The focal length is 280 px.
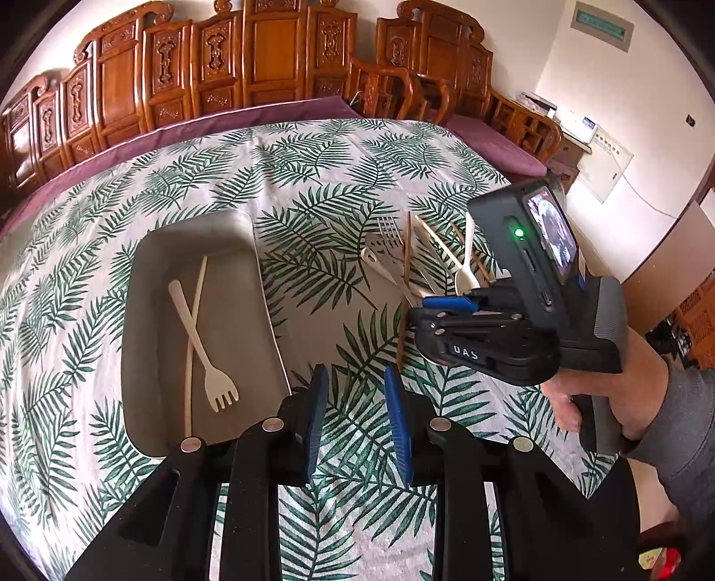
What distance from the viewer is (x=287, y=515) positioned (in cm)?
15.1

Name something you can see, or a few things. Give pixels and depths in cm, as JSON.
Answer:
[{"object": "cream plastic fork", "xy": [210, 366], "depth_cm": 20.0}]

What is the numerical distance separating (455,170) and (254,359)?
476mm

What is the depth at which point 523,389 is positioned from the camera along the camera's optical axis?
0.760ft

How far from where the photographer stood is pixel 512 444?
66 mm

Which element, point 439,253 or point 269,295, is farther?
point 439,253

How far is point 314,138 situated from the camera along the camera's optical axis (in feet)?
1.50

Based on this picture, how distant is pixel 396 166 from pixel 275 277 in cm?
30.6

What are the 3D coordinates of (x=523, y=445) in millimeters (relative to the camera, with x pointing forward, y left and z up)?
(64, -50, -43)

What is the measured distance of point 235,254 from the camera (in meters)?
0.27

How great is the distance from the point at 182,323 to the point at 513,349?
0.26m

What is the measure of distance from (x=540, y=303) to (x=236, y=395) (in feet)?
0.70

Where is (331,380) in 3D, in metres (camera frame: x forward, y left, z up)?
(0.216, 0.021, -0.062)

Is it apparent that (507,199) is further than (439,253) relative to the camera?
No

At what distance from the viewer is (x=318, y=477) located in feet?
0.56

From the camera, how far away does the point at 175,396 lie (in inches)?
7.17

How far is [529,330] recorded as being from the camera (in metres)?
0.13

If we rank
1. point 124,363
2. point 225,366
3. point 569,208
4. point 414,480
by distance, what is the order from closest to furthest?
1. point 414,480
2. point 124,363
3. point 225,366
4. point 569,208
